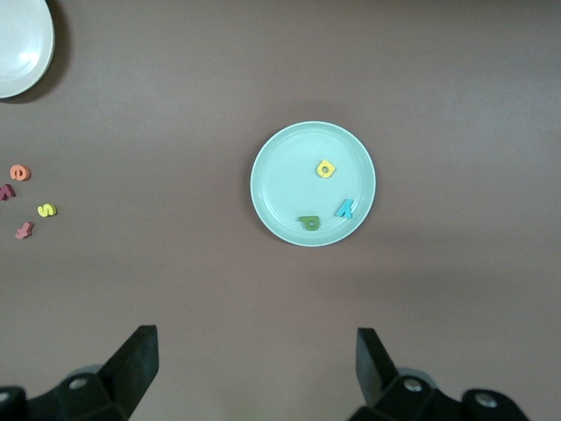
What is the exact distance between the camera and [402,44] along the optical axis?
52.4cm

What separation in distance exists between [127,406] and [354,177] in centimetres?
48.1

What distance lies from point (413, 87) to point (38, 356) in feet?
2.64

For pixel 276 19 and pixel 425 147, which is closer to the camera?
pixel 276 19

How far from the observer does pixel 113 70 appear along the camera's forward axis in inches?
20.82

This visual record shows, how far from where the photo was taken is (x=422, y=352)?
0.61 m

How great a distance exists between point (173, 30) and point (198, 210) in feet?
0.93

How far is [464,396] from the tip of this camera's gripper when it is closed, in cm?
9.1

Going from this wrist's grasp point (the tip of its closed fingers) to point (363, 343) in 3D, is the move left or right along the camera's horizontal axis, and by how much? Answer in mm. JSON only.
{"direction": "right", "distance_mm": 43}

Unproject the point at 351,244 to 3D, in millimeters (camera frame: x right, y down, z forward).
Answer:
(117, 55, 580)

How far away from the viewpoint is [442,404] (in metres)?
0.10

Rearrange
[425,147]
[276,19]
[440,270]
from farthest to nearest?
[440,270] → [425,147] → [276,19]

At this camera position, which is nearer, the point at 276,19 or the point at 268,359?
the point at 276,19

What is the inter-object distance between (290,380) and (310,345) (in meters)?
0.08

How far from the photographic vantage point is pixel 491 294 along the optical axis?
59.6 centimetres

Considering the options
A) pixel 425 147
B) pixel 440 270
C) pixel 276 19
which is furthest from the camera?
pixel 440 270

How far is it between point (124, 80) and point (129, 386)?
52.9 centimetres

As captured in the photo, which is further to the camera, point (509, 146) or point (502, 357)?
point (502, 357)

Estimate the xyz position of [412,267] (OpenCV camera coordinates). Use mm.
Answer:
(225, 97, 587)

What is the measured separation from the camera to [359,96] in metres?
0.54

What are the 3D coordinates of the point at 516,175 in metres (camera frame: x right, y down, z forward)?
(0.390, -0.060, 0.560)

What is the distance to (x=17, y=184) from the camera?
56.0cm

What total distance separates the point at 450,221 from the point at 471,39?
289mm

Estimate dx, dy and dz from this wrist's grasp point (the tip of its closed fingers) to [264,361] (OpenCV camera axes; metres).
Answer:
(-0.023, 0.214, 0.455)

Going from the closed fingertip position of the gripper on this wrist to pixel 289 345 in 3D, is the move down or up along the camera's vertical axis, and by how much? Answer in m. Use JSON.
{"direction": "down", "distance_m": 0.181}

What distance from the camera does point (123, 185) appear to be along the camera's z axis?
56.1cm

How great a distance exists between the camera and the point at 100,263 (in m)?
0.58
